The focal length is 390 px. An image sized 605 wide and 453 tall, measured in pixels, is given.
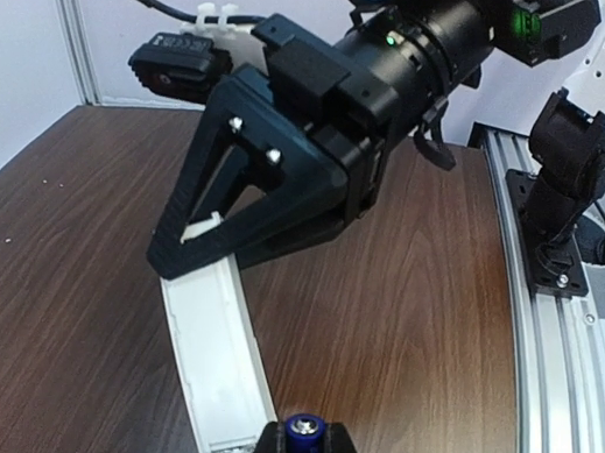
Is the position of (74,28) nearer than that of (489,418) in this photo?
No

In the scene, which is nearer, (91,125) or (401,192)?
(401,192)

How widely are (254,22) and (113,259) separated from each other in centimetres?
28.1

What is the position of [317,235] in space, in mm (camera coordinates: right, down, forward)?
(7, 4, 175)

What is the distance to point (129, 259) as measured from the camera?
35.7 cm

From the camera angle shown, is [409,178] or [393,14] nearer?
[393,14]

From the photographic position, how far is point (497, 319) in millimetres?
309

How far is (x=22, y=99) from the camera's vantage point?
0.532 m

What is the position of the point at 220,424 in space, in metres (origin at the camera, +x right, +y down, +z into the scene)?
(-0.030, 0.072, 0.129)

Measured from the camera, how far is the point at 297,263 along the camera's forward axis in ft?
1.173

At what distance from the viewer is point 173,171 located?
46.2 cm

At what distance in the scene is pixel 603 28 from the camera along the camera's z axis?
248mm

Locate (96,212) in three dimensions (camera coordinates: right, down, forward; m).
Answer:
(-0.236, -0.017, 0.407)

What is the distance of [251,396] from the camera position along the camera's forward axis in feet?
0.431

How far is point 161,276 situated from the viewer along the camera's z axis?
146mm

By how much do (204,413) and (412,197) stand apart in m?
0.356

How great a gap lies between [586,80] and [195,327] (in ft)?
1.189

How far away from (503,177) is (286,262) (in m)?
0.310

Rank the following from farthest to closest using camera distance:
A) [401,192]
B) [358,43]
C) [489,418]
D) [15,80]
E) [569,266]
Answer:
[15,80] → [401,192] → [569,266] → [489,418] → [358,43]

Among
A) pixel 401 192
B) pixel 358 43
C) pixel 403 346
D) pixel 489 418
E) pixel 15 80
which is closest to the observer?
pixel 358 43

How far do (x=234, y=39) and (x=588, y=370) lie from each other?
364 millimetres

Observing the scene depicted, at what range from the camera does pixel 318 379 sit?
27.4cm

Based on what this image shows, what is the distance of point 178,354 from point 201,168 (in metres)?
0.073
